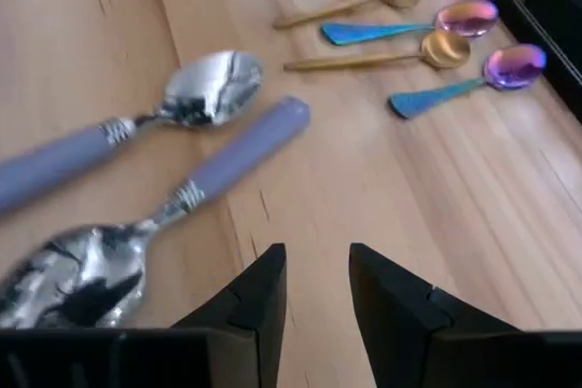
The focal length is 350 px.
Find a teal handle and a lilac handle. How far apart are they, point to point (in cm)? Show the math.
Teal handle: at (411, 104), depth ~ 24.2 cm
Lilac handle: at (283, 122), depth ~ 18.0 cm
Offset in the image plane ~ 9.1 cm
Depth offset = 24.2 - 18.0 = 6.2 cm
Straight-line distance = sqrt(offset in the image plane**2 + depth offset**2) = sqrt(9.1**2 + 6.2**2) = 11.0 cm
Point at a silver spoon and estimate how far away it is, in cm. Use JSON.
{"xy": [211, 89], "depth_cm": 15.7}
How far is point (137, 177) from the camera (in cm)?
14.0
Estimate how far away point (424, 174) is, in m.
0.214
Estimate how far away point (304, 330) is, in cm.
13.7
